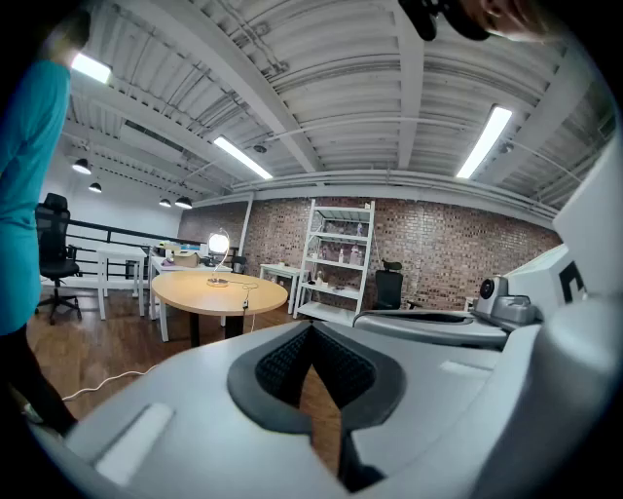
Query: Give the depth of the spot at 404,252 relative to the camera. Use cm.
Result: 230
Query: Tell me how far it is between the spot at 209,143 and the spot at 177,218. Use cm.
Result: 417
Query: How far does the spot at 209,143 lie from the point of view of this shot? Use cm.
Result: 230
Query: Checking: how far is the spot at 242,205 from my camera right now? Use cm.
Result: 410
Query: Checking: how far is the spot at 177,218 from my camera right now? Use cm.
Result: 466
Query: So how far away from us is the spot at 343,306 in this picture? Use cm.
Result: 262
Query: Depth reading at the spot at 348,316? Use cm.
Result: 229
